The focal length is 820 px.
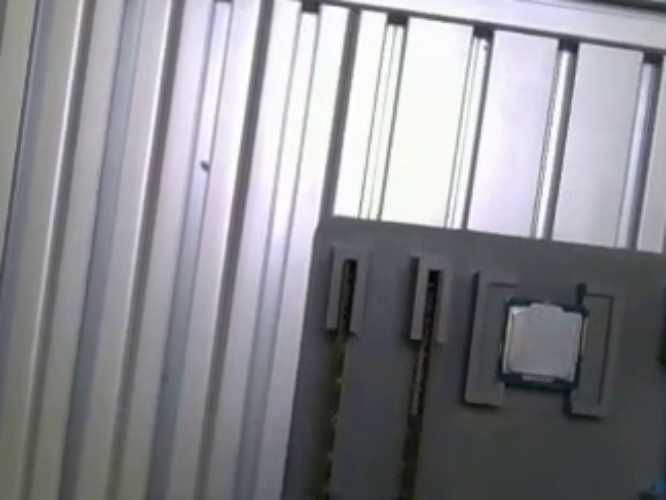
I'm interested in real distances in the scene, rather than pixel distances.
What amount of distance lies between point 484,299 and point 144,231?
0.153m

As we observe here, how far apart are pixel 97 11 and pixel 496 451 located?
264 mm

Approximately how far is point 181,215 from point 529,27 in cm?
17.6

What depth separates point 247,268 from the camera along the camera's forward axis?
0.364 m

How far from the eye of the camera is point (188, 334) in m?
0.363

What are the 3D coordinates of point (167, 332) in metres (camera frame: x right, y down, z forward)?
(-0.074, 0.037, 0.363)

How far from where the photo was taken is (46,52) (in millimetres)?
368

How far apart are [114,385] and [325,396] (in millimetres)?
95

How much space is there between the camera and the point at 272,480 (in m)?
0.361

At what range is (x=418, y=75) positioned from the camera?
0.368 m

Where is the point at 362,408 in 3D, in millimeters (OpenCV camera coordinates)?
(13, 70, 356)

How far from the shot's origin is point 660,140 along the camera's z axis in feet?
1.208

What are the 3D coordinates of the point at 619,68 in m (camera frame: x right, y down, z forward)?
(0.128, -0.080, 0.369)

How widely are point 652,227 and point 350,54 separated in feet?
0.512

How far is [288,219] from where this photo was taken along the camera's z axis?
1.196 feet

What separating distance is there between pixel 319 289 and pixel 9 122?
157 mm

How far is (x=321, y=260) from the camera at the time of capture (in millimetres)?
359

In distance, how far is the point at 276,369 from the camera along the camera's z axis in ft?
1.188
